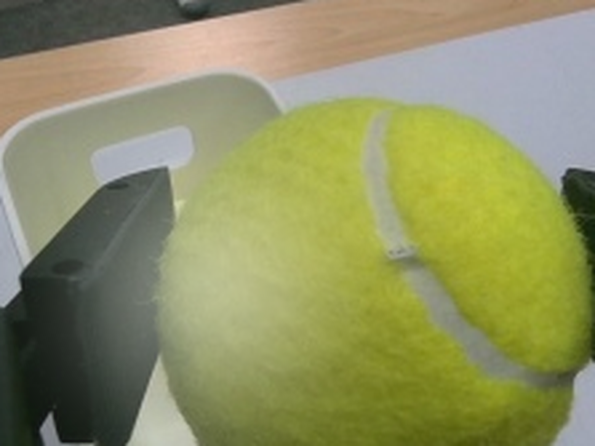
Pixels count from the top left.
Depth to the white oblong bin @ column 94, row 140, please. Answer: About 23 cm from the camera.
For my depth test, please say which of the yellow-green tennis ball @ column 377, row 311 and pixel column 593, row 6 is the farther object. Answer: Pixel column 593, row 6 is further.
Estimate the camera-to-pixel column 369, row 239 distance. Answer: Approximately 7 cm.
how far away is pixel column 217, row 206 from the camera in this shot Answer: 9 cm.
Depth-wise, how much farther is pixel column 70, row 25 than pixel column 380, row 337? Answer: Estimated 143 cm.
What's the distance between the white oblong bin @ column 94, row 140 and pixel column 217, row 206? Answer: Close to 16 cm.
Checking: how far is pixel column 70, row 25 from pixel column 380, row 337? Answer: My estimate is 162 cm.
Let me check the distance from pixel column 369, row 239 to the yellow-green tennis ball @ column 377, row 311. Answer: approx 1 cm
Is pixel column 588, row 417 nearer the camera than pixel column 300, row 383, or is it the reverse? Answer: That would be pixel column 300, row 383.
